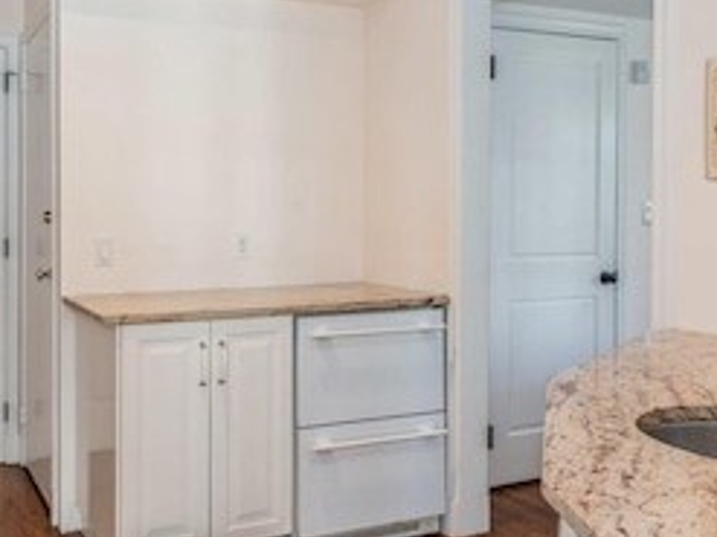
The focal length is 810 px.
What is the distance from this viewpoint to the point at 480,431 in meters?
3.27

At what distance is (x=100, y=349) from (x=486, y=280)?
1478 millimetres

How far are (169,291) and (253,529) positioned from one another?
97 centimetres

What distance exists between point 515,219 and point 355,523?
5.14 ft

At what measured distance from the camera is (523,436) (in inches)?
154

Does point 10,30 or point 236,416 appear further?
point 10,30

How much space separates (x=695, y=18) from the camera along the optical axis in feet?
7.39

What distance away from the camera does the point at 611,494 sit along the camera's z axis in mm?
1018

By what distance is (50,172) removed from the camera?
3021 millimetres

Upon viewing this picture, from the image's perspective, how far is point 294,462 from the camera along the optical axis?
2.87 meters

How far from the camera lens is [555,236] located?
3.92 metres

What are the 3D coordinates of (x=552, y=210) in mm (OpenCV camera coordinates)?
(846, -271, 3903)

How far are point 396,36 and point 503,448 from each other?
189 cm

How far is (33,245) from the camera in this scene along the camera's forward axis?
338 centimetres

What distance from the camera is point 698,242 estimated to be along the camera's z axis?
228 centimetres

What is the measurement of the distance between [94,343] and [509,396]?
1939mm

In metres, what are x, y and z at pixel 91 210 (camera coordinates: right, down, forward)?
(-1.04, -0.22, 2.99)

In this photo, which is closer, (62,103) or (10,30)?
(62,103)

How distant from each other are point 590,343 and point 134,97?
2416 millimetres

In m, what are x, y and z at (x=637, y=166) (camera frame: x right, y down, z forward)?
(1.28, -0.49, 4.13)
